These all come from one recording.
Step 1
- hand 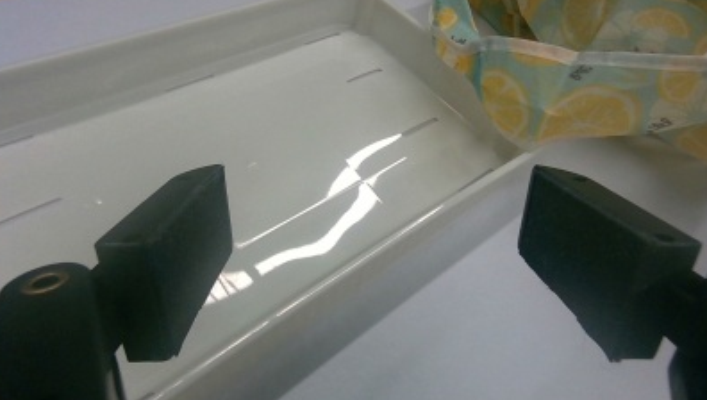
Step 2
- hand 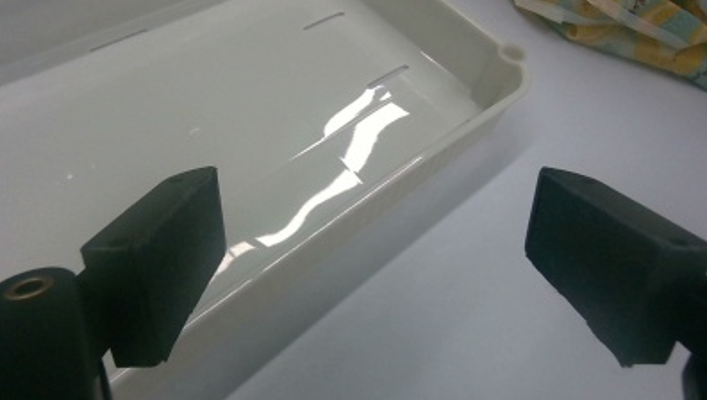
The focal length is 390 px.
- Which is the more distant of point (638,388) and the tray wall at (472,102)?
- The tray wall at (472,102).
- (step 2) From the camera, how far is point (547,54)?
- 28.0cm.
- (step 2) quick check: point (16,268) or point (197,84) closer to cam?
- Point (16,268).
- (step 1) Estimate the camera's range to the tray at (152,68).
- 25.4cm.
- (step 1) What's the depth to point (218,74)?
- 28.0cm.
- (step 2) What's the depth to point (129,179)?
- 18.8cm.
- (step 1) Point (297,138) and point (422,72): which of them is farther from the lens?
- Point (422,72).
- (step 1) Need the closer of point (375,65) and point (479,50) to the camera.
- Point (479,50).
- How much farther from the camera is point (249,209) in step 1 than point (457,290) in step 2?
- 3.9cm.
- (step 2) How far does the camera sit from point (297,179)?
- 20.0cm.
